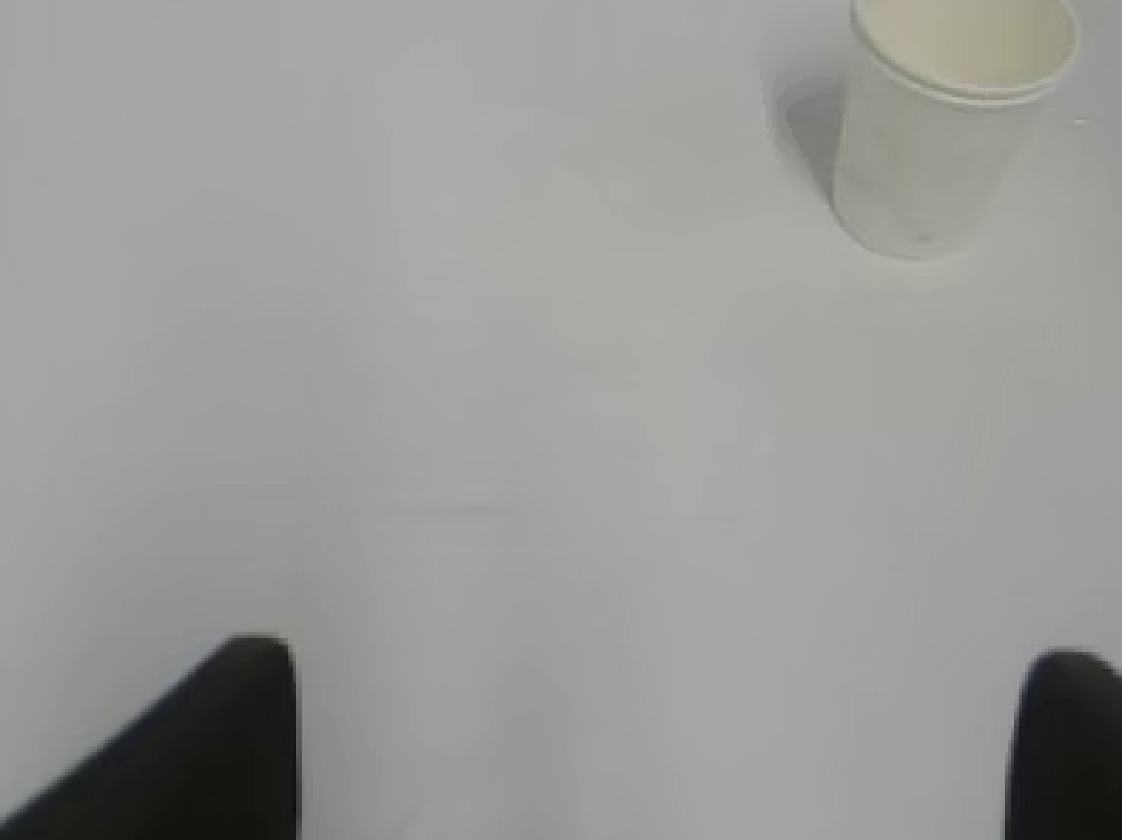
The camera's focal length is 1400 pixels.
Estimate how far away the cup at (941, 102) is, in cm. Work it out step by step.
True size ≈ 5.9 cm
Opposite edges: (852, 50), (1016, 147)
Apparent size = √((1016 - 852)² + (147 - 50)²) = 191 px
Distance = focal length × true size / apparent size = 1400 × 5.9 / 191 = 43.2 cm
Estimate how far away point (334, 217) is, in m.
0.49
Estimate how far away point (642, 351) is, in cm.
45.4
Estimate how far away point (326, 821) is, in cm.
34.9
